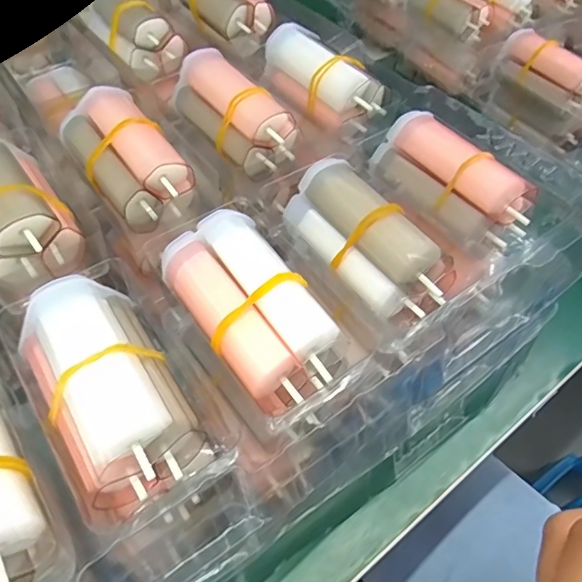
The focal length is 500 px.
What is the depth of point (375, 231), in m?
0.18
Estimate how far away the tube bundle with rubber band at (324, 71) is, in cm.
24.9
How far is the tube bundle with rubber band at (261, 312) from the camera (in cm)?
16.5
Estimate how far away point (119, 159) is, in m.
0.20
